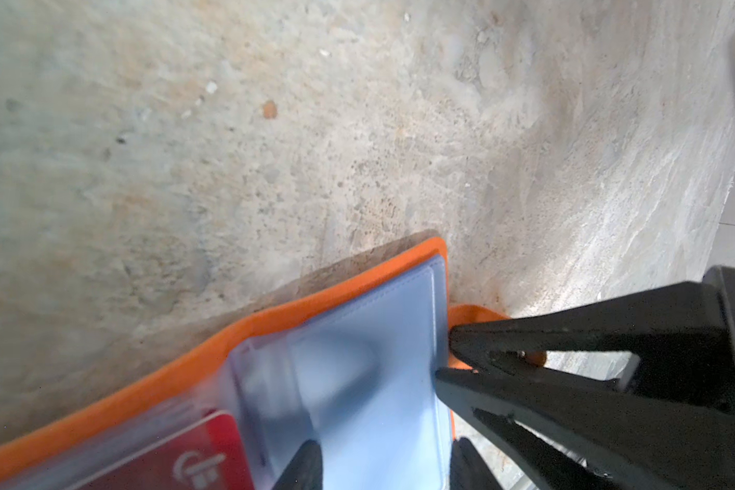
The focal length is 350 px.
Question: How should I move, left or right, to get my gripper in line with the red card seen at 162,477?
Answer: left

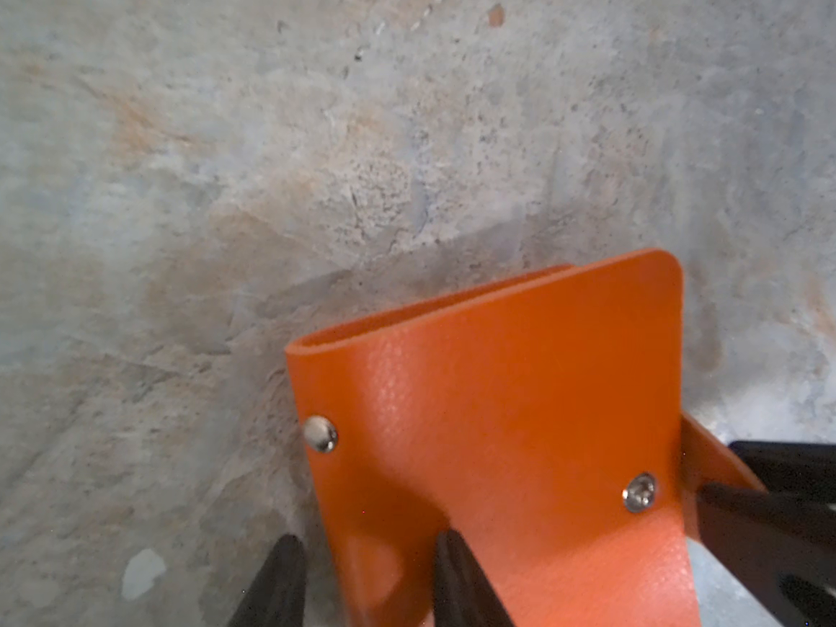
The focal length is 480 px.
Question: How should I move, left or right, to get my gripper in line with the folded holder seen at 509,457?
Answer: right

